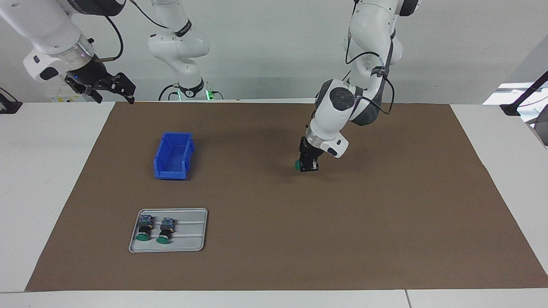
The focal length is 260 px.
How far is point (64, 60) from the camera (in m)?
0.532
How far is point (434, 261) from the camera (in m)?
0.840
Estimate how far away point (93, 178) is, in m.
0.991
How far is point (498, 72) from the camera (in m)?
1.926
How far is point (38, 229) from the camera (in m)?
0.877
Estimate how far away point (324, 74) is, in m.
1.875
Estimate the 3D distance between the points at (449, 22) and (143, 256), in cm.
201.8
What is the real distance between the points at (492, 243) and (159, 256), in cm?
110.2
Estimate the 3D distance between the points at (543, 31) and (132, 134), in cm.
250.9
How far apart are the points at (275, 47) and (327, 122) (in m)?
1.167
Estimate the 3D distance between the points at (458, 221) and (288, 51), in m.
1.331
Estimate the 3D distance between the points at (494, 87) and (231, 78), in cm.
201.6
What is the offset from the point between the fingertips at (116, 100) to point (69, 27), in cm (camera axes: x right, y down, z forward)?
3.9, -10.0, -21.6
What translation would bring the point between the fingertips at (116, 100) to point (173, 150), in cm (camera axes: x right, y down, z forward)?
2.8, 13.3, 34.2
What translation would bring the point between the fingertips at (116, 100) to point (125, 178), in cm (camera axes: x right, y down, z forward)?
-12.3, 24.0, 26.4
